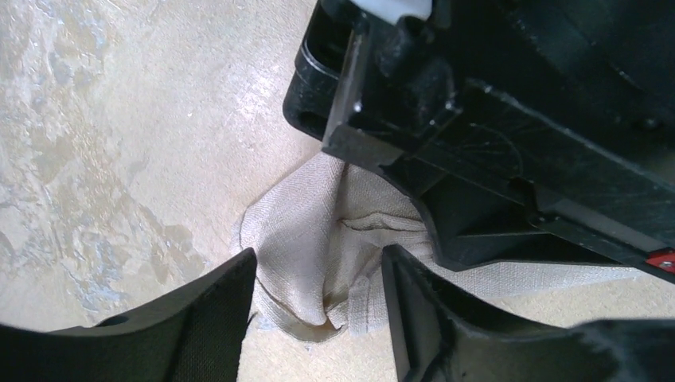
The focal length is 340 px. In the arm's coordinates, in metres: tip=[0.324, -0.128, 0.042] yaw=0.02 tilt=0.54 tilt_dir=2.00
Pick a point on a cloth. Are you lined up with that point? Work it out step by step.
Cloth: at (319, 224)
Spot straight below the gripper: (326, 248)
Gap right in the picture ≈ -0.004 m
Gap up in the picture ≈ 0.011 m
Picture right, in the arm's axes = (cos(yaw), sin(yaw)) = (cos(0.02), sin(0.02)) = (1.000, 0.020)
Picture up, in the arm's axes = (-sin(yaw), cos(yaw)) = (-0.020, 1.000)
Move = gap right × picture right + gap up × picture up = -0.004 × (1.000, 0.020) + 0.011 × (-0.020, 1.000) = (-0.004, 0.011) m
Target = tip + move = (0.324, -0.128) + (-0.004, 0.011) = (0.320, -0.117) m
Distance to move = √((-0.004)² + 0.011²) = 0.012 m
Lined up (within 0.02 m)? 0.012 < 0.02, so yes
